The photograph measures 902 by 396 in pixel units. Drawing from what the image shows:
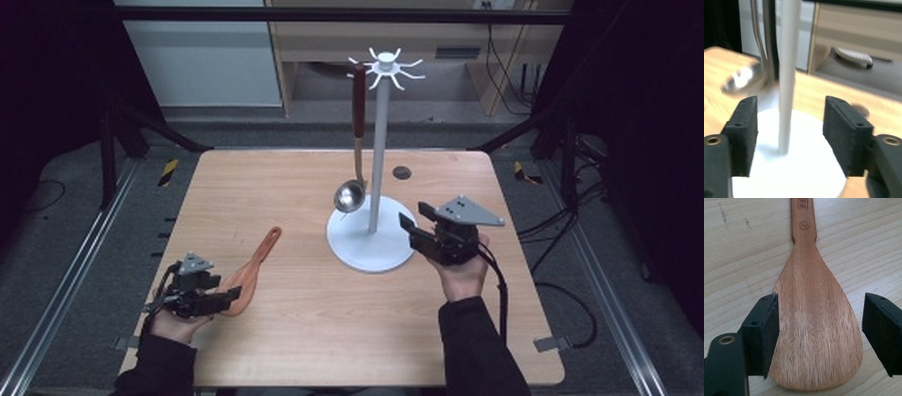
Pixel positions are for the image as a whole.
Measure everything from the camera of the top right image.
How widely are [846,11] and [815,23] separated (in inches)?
9.10

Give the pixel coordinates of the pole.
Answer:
[788,74]

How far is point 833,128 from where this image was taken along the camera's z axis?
92 millimetres

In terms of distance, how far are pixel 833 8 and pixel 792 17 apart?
1.28 m

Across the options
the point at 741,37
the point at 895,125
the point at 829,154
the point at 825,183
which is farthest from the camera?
the point at 741,37

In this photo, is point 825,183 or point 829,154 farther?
point 829,154

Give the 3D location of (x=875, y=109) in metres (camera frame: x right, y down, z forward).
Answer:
(0.163, 0.024, 0.439)

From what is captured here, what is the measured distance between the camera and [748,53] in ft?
6.00

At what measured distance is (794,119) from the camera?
36.7cm

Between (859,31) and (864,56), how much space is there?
537mm

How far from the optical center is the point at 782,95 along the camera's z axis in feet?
0.73

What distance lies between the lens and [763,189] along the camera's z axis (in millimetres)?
251

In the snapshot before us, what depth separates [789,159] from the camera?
0.965 feet

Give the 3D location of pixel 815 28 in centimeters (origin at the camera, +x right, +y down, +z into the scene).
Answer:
(9.5, -54.9, 142.2)

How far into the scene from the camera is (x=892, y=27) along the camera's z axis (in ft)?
3.98

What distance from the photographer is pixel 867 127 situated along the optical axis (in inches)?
2.90

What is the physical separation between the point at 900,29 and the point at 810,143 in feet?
3.83

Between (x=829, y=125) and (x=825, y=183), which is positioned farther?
(x=825, y=183)
